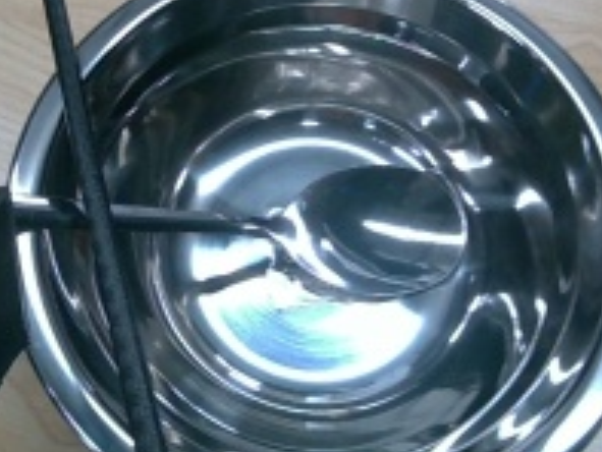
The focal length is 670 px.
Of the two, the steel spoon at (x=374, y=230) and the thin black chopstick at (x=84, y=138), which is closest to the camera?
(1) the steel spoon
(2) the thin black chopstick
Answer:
2
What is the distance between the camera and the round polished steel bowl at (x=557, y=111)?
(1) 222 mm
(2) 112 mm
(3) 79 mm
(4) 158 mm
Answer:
4
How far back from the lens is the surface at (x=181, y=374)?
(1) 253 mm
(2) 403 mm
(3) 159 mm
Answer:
3
